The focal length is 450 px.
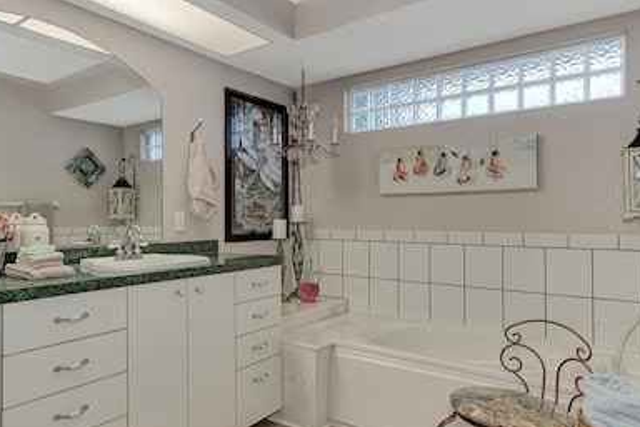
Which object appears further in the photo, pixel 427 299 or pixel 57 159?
pixel 427 299

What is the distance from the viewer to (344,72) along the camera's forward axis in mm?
3293

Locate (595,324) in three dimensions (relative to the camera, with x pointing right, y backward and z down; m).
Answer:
(1.41, -2.65, 0.59)

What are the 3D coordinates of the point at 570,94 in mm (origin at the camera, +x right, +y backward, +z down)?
(1328, -2742, -647)

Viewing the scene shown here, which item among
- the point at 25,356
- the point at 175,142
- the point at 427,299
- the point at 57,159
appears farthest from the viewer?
the point at 427,299

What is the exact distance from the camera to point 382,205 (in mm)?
3259

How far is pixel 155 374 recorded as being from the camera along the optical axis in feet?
5.86

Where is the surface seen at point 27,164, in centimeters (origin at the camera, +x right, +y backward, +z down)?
(-132, -186, -22)

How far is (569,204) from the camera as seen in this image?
8.90ft

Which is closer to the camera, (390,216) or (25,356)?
(25,356)

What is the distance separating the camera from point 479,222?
294 centimetres

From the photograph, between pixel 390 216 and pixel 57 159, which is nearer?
pixel 57 159

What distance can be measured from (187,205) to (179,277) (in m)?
0.82

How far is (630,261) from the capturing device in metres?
2.56

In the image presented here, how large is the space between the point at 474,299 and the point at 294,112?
178cm

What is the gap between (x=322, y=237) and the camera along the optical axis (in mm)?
3497

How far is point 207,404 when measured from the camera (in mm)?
2053

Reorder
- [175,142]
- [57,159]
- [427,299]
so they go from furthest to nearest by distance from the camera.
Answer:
[427,299], [175,142], [57,159]

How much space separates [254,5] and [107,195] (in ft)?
4.09

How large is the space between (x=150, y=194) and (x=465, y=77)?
6.76 ft

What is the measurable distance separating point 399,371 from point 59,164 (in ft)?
6.43

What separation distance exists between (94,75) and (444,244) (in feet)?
7.49

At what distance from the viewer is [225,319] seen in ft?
7.13
